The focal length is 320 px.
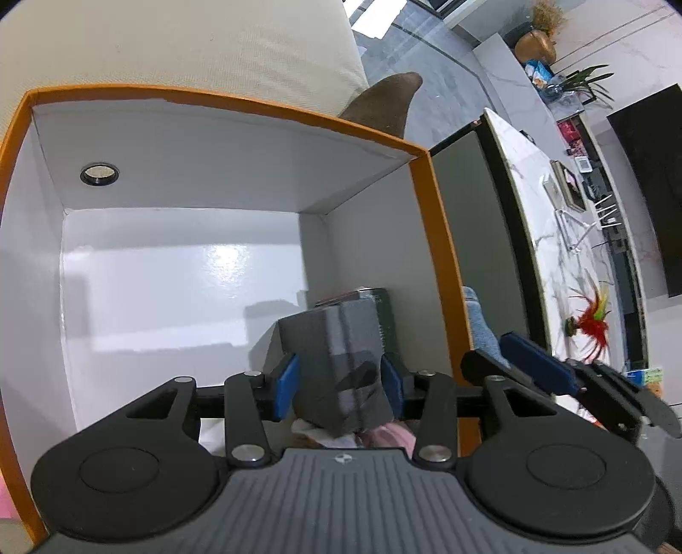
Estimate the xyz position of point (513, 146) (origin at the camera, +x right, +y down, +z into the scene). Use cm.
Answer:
(37.5, -31.2, 59.0)

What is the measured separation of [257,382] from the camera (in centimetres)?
9.6

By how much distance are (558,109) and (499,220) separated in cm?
177.6

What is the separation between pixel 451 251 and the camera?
0.558ft

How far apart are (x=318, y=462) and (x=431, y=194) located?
157mm

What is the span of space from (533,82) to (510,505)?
7.765 feet

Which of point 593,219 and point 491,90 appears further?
point 491,90

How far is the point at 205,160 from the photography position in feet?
0.446

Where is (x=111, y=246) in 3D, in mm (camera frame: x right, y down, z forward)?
(-142, -24, 153)

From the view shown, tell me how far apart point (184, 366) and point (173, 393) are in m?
0.099

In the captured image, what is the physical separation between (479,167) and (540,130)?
1.479 meters

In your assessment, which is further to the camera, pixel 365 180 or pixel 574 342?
pixel 574 342

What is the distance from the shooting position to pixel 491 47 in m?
1.676

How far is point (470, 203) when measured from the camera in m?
0.637

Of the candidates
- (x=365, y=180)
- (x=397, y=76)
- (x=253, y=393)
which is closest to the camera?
(x=253, y=393)

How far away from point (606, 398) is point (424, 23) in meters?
2.373

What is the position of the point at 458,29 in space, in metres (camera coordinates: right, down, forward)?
(0.880, -2.001, 1.752)

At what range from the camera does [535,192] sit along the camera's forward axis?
57.9 centimetres

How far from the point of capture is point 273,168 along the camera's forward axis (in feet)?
0.528

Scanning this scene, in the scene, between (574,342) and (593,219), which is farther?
(593,219)

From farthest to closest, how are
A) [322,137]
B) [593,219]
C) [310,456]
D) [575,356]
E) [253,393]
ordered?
[593,219] > [575,356] > [322,137] > [253,393] > [310,456]

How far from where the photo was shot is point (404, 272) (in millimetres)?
200

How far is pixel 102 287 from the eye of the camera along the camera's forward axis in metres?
0.147
